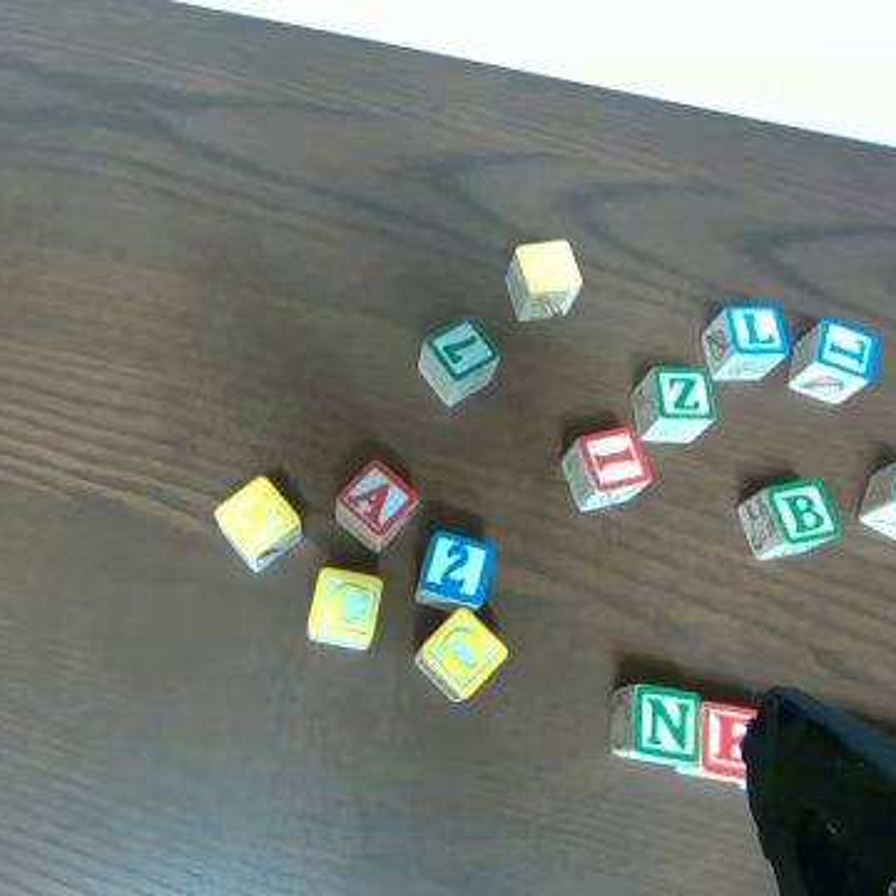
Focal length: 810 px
Q1. Could a parallel gripper set to 1.3cm close around the yellow cube @ (x=464, y=650)?
A1. no

Q2. If I'm looking through this camera, how far away is the yellow cube @ (x=464, y=650) in centimeters? Number only.
A2. 36.3

Q3. From the yellow cube @ (x=464, y=650), how far is the block @ (x=835, y=349) in centimeters? Number only.
A3. 26.0

